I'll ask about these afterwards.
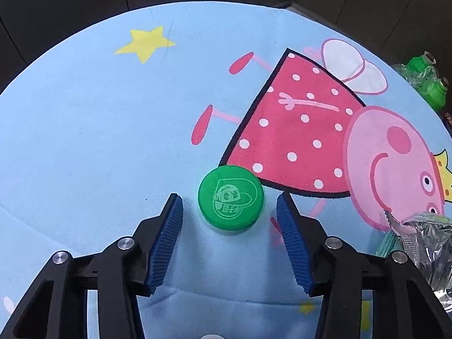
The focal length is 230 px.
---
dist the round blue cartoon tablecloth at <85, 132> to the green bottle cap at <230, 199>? About 4.4 inches
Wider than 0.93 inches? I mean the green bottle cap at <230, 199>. Yes
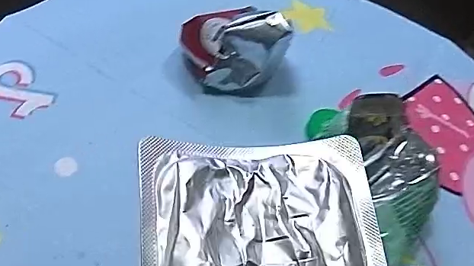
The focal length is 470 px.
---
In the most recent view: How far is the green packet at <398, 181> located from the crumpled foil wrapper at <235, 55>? About 5.4 inches
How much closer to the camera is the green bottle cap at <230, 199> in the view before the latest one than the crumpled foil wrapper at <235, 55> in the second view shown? 7.1 inches
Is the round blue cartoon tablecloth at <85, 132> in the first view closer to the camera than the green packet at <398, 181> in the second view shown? Yes
